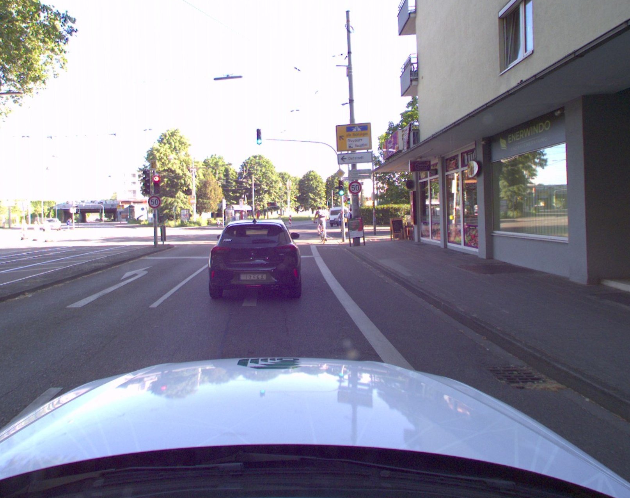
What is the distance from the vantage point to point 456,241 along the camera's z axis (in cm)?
1302

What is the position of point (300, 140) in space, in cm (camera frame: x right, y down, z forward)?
(-88, -573, 1983)

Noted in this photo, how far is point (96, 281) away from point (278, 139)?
1352 cm

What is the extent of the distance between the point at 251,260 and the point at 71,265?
784 cm

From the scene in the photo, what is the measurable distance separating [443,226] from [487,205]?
3.20 meters

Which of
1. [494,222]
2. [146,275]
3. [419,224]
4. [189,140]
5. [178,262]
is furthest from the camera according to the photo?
[189,140]

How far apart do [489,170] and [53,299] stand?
10.6m

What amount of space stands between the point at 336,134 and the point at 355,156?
126cm

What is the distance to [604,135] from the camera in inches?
274

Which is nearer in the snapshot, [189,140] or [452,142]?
[452,142]

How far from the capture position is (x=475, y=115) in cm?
791

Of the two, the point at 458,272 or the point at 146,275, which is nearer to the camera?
the point at 458,272

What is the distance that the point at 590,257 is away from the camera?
7158mm

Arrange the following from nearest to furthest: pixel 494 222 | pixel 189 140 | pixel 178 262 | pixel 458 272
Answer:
pixel 458 272 → pixel 494 222 → pixel 178 262 → pixel 189 140

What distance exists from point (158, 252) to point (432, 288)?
11514mm

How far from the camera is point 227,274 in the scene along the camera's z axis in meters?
6.61

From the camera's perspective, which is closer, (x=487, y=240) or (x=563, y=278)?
(x=563, y=278)

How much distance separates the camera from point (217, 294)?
6.56m

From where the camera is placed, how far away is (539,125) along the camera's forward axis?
8268 millimetres

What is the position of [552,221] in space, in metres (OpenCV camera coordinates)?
(5.14, -0.66, 9.19)

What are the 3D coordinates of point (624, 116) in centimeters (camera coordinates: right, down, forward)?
(510, -223, 696)

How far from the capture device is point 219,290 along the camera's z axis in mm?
6805

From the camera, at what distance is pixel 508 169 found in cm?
1055
